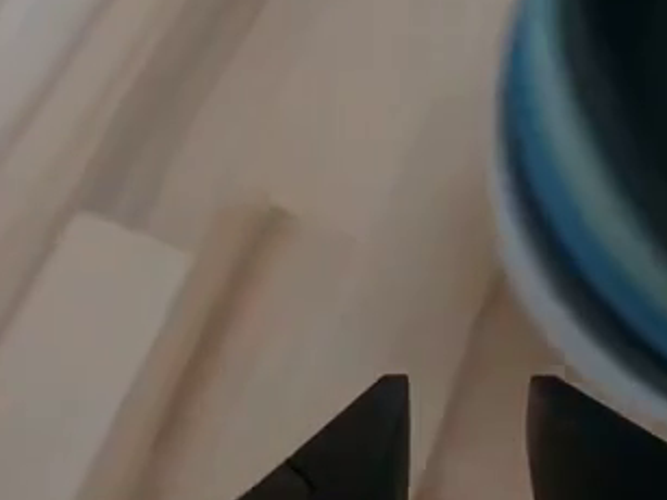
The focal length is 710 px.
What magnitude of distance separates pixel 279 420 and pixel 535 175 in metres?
0.12

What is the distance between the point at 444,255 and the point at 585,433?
16.1 cm

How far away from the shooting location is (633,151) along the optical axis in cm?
10.7

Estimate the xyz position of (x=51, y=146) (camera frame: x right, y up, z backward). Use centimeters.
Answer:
(-9.4, 3.4, -25.2)

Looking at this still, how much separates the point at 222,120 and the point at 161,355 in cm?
8.5

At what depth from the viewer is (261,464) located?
0.21m

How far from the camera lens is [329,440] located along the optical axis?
0.266 feet

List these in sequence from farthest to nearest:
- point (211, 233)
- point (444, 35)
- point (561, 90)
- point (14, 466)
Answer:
point (444, 35) → point (211, 233) → point (14, 466) → point (561, 90)

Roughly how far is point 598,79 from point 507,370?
0.13 metres

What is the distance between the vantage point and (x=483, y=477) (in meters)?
0.21

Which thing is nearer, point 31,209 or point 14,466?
point 14,466

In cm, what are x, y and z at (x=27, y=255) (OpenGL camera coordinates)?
(-9.8, -0.2, -23.8)

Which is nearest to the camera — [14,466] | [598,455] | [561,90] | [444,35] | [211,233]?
[598,455]

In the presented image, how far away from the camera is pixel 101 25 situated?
0.27 m

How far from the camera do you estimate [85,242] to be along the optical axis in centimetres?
24.0

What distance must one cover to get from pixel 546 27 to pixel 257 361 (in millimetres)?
143

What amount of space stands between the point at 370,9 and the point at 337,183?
0.244ft

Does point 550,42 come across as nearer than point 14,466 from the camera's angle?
Yes

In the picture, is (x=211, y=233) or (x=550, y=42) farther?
(x=211, y=233)

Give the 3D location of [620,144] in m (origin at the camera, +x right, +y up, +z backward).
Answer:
(0.045, 0.017, -0.107)

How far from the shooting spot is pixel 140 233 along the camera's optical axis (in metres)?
0.24

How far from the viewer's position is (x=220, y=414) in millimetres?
219

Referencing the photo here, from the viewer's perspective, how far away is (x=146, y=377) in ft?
0.73
